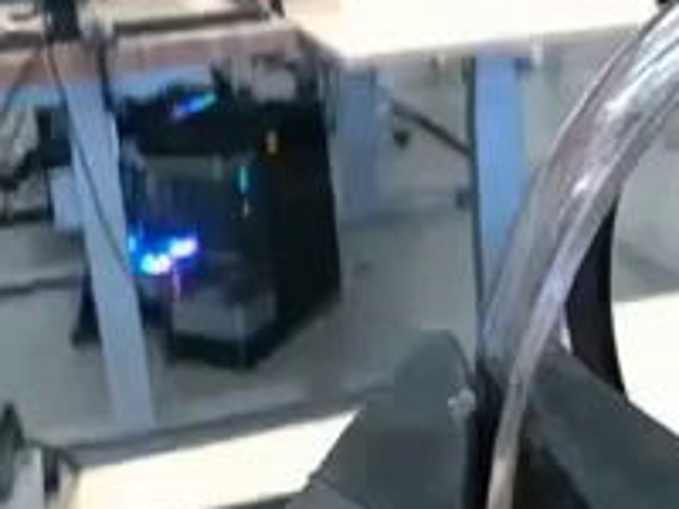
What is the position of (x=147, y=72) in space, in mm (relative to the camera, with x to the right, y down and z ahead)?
(-348, -333, 1998)

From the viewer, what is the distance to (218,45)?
2014 millimetres

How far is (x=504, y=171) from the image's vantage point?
2224 mm

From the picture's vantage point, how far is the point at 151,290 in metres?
2.597

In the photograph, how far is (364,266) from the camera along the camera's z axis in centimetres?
302.2

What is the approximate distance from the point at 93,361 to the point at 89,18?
853 mm

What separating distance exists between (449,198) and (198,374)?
127.8 centimetres

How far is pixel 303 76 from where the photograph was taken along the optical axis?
2.822 m

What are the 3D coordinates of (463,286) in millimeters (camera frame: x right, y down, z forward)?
(319, 79, 2820)

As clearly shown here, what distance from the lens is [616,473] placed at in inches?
2.89

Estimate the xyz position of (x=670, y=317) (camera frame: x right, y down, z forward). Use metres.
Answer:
(0.279, 0.052, 0.922)

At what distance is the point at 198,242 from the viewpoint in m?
2.567

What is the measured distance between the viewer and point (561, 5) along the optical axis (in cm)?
221.1

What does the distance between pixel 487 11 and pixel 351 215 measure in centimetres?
118.6

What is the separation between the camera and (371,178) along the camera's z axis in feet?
10.968
